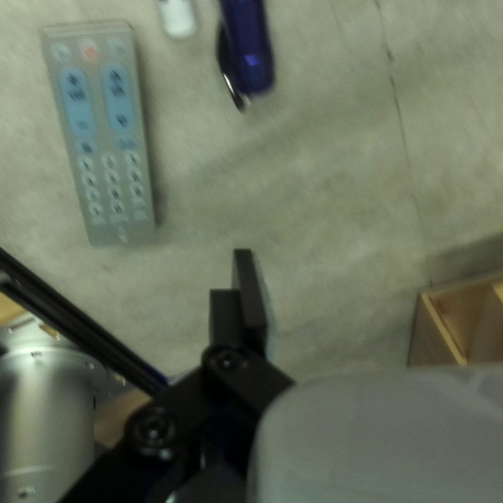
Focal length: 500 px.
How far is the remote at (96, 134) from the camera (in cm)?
29.9
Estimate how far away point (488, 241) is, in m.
0.474
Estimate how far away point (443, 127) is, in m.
0.363
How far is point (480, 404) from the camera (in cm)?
7.5
